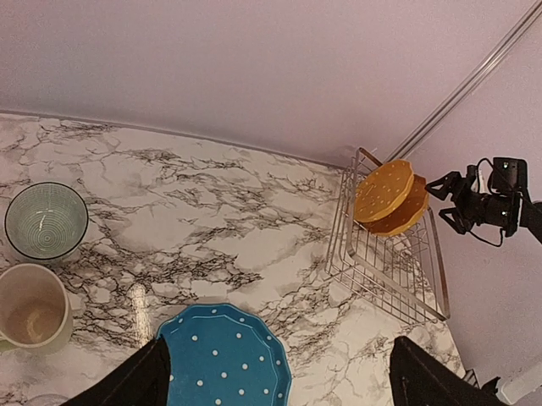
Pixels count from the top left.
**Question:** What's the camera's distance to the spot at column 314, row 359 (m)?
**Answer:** 0.416 metres

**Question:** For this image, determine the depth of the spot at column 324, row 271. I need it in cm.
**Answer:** 54.9 centimetres

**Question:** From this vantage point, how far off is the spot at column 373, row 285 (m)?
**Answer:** 0.601 metres

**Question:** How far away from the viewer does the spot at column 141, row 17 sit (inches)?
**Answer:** 14.2 inches

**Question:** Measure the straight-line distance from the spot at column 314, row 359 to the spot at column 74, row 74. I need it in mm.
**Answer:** 647 millimetres

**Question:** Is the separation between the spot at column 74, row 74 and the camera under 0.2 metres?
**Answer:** no

